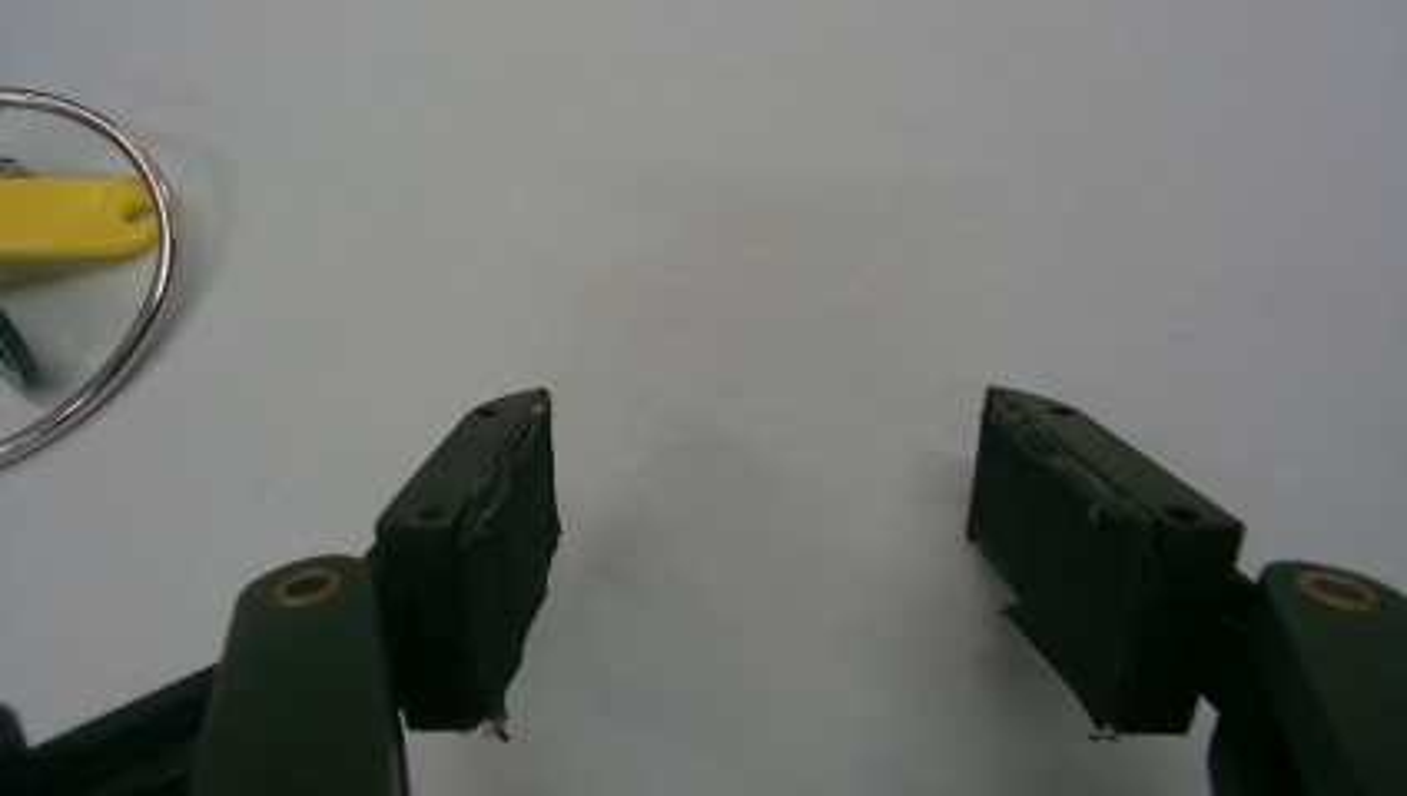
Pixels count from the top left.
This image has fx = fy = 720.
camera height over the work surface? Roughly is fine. About 4 in
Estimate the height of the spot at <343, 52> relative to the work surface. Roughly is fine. About 0 in
